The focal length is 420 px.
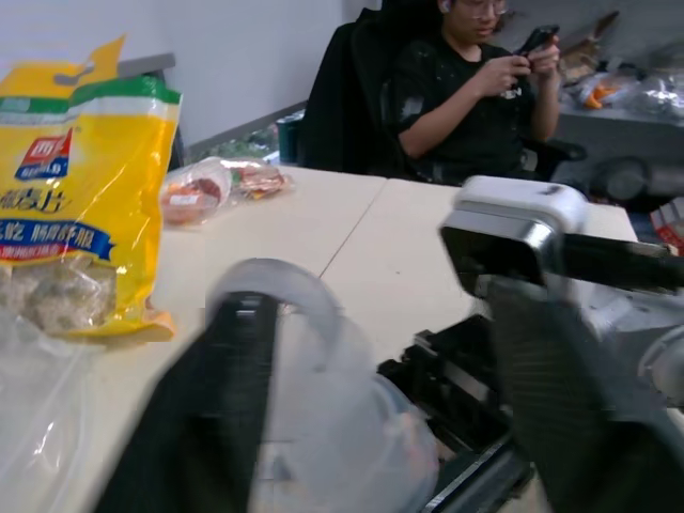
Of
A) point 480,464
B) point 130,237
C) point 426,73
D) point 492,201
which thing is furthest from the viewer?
point 426,73

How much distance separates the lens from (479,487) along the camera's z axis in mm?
118

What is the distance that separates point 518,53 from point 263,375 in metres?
1.116

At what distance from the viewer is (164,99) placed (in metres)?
0.429

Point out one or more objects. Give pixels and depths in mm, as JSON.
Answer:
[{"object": "seated person", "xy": [471, 95], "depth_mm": 971}]

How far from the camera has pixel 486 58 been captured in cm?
104.4

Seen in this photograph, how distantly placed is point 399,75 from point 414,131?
0.145 metres

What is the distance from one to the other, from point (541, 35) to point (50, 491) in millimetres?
1152

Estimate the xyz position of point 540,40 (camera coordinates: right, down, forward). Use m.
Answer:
(0.461, -0.497, 0.954)

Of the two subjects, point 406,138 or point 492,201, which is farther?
point 406,138

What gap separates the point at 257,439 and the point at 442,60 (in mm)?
1111

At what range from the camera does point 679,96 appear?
1.244 meters

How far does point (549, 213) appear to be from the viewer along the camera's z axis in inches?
5.33

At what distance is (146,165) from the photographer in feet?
1.371

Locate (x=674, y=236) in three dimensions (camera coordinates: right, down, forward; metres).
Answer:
(1.076, -0.065, 1.331)

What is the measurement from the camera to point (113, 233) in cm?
40.0

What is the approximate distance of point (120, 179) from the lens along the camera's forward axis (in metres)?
0.407

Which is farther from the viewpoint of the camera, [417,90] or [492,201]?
[417,90]
